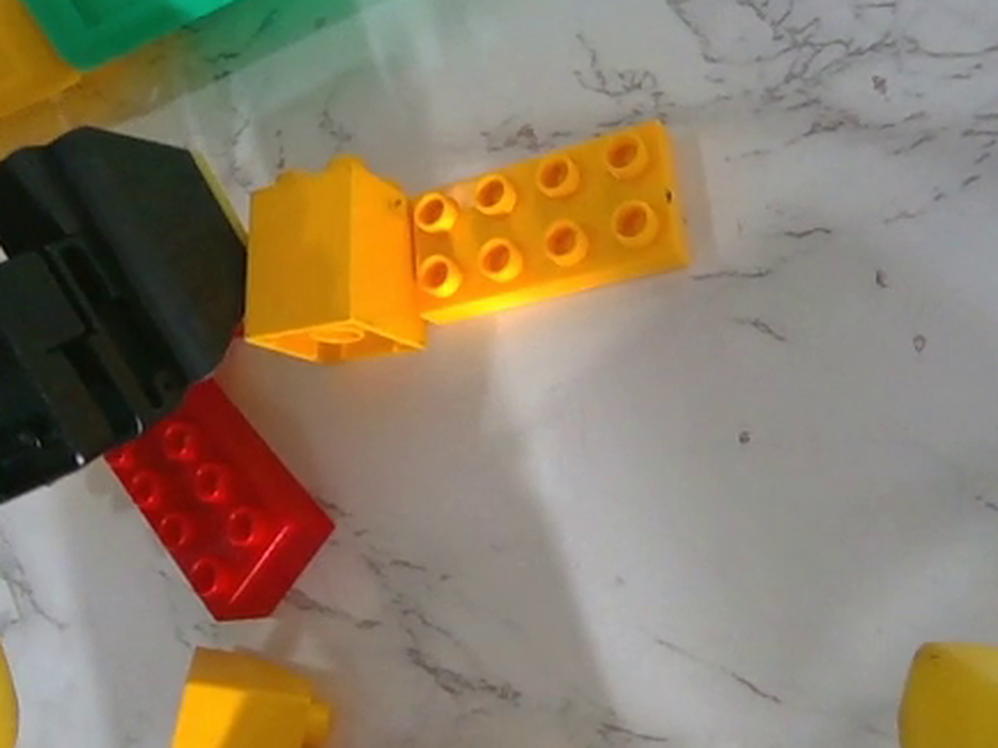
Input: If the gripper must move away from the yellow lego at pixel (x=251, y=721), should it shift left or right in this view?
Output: right
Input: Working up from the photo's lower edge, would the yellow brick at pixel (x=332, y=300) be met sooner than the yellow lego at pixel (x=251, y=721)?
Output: no
